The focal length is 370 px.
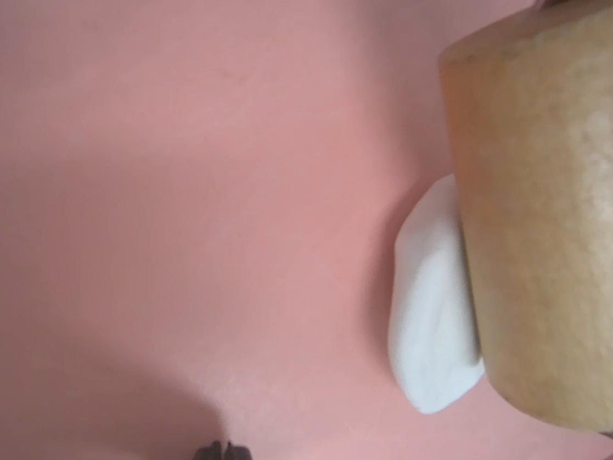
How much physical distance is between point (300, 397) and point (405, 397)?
0.04 meters

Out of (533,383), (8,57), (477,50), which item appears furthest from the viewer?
(533,383)

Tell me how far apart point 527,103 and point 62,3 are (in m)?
0.09

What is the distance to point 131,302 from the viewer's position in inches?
3.04

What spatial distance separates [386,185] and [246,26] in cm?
5.7

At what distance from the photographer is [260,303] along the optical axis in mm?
97

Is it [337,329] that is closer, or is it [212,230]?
[212,230]

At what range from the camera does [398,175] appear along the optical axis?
0.395ft

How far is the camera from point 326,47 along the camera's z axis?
4.06 inches

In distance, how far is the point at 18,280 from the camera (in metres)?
0.06

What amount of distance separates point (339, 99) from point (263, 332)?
62 millimetres

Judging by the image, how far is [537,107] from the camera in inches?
3.29

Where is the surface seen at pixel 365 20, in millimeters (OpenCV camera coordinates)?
(14, -52, 110)

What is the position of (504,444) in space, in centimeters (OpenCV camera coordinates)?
(7.6, 8.1, 16.4)

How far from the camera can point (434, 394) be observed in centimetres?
12.0

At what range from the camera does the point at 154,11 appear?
0.255 feet

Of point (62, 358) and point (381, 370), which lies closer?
point (62, 358)

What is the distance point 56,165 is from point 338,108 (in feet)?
0.24

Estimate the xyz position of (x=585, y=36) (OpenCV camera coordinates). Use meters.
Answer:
(0.046, -0.030, 0.078)

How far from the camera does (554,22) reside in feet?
0.27

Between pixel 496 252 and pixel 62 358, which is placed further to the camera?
pixel 496 252

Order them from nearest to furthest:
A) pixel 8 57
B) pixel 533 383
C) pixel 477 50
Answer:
1. pixel 8 57
2. pixel 477 50
3. pixel 533 383

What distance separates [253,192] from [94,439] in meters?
0.07
